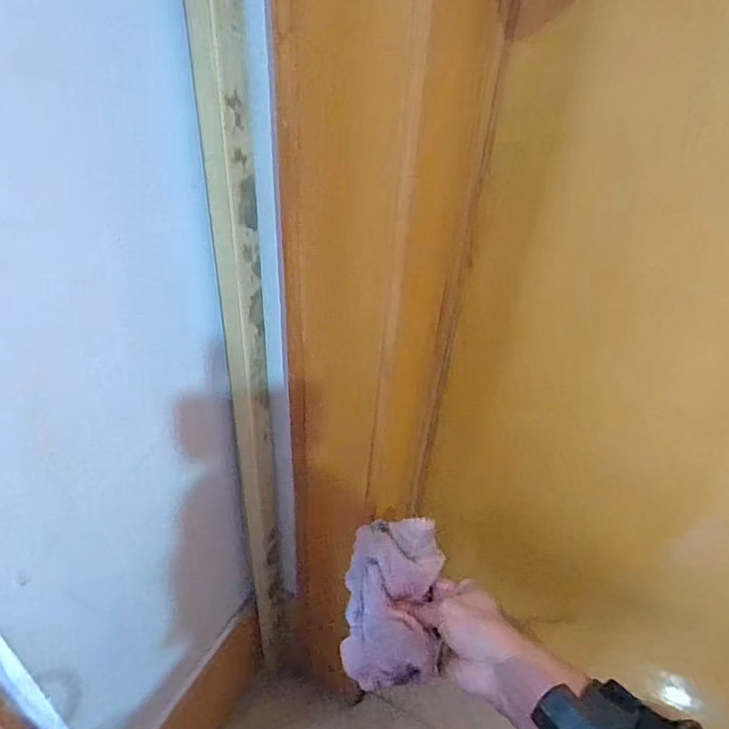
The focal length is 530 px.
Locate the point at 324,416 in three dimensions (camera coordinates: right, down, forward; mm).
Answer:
(-37, 48, 483)

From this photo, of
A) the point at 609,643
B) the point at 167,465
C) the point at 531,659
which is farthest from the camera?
the point at 609,643

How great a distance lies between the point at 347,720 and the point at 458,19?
2.980 ft

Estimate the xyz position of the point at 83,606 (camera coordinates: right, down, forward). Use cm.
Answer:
(-23.1, 19.9, 42.3)

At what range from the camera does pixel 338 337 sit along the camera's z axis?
0.426m

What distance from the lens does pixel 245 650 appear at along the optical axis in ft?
2.679

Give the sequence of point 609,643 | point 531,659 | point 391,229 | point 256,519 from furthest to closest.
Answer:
point 609,643, point 256,519, point 531,659, point 391,229

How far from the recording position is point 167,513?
1.589 feet

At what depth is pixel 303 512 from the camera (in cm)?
57.7

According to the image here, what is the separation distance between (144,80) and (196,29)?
0.142ft

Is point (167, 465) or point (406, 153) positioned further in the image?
point (167, 465)

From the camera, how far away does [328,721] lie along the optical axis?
31.72 inches

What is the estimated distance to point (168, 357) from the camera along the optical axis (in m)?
0.412

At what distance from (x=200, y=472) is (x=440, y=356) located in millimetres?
264

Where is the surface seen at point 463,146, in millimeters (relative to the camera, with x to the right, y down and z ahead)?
(77, -170, 426)

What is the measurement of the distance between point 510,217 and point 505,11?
0.142 metres

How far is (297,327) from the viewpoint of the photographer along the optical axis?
1.432ft

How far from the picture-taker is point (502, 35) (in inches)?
14.96

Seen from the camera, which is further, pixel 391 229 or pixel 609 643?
pixel 609 643

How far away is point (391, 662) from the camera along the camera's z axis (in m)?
0.431

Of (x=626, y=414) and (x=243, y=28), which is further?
(x=626, y=414)

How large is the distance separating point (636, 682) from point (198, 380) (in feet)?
2.223

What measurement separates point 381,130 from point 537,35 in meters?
0.145
